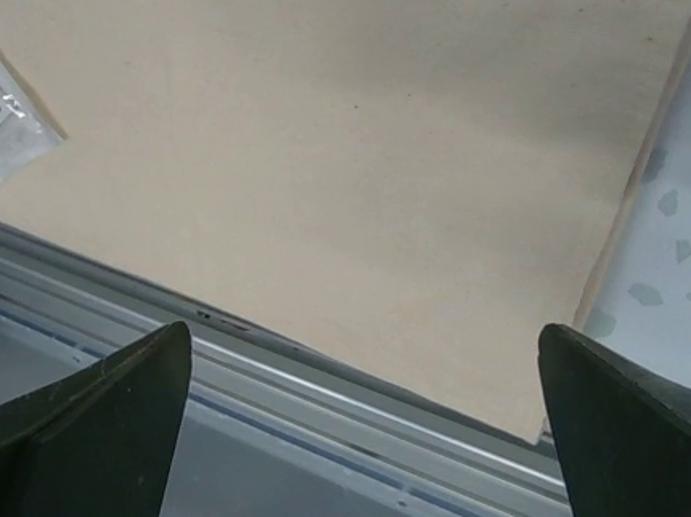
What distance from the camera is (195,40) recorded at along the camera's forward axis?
212 millimetres

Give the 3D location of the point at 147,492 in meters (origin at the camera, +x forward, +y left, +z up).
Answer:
(0.121, 0.038, -0.045)

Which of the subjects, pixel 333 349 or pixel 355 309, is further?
pixel 333 349

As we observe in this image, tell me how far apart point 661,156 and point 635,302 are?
2.15 inches

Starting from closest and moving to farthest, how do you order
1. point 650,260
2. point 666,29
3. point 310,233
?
point 666,29
point 650,260
point 310,233

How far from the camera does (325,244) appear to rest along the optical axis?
24.5cm

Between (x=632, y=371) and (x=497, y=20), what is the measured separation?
0.096 metres

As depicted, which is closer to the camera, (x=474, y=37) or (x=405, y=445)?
(x=474, y=37)

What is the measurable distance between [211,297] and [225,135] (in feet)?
0.322

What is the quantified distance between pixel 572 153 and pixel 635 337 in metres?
0.077

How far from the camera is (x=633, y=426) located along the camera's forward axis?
3.75 inches

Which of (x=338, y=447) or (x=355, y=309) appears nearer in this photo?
(x=355, y=309)

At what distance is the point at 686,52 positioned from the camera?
0.475 ft

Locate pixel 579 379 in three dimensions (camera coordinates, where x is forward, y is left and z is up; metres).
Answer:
(0.120, -0.045, -0.023)

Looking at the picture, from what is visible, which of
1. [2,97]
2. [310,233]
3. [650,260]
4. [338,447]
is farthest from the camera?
[338,447]

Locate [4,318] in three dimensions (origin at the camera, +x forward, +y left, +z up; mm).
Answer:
(451, 240, -43)

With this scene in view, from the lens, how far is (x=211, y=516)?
1.719 feet

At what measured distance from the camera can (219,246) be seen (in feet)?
0.910

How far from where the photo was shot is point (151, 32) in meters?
0.219

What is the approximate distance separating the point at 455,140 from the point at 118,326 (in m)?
0.271

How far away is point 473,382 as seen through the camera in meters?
0.248

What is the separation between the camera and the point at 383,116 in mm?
195

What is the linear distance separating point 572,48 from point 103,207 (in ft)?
0.741
